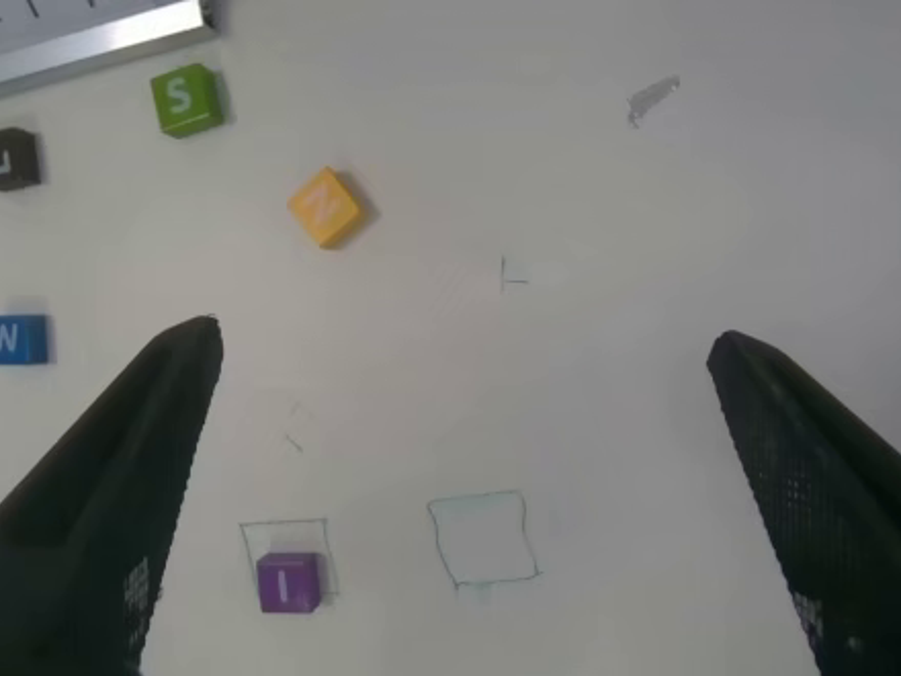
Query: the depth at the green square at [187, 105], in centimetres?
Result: 34.7 centimetres
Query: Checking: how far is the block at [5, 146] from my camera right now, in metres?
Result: 0.373 metres
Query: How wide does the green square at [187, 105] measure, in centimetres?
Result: 3.3 centimetres
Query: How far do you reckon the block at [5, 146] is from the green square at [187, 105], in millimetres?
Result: 116 millimetres
